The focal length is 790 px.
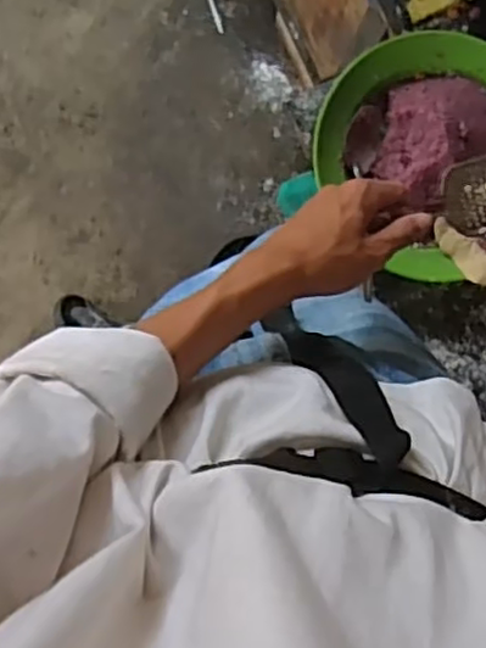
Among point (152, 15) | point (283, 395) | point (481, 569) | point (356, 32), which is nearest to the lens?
point (481, 569)

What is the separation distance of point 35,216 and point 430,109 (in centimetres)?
94.1

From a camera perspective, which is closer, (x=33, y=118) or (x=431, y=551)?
(x=431, y=551)

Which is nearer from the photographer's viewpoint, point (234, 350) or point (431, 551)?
point (431, 551)

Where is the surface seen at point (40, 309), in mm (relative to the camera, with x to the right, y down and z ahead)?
(-357, -31, 1461)

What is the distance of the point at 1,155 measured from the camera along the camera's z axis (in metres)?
1.418

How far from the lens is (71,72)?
4.636 feet

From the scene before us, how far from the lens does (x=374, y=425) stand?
44.5 cm

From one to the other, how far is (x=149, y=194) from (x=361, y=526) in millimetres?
1147

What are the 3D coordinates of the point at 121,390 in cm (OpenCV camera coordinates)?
(-6.0, 3.2, 41.3)

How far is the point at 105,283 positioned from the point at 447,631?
118.7 cm

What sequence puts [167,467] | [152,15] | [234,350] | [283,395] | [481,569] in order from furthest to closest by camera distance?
1. [152,15]
2. [234,350]
3. [283,395]
4. [167,467]
5. [481,569]

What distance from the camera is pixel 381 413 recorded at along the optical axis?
0.461 metres

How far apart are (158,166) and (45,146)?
0.201 metres

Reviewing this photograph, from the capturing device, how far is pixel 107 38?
4.613ft

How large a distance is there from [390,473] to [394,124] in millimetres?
367

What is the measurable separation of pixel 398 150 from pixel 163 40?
2.869 feet

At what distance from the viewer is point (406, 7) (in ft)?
2.288

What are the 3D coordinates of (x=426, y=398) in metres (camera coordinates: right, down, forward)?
(0.118, 0.047, 0.509)

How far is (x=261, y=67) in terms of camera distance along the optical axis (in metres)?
1.428

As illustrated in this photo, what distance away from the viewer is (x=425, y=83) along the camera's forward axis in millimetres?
666

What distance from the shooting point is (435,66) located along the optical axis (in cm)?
66.2

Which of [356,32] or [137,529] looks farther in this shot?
[356,32]
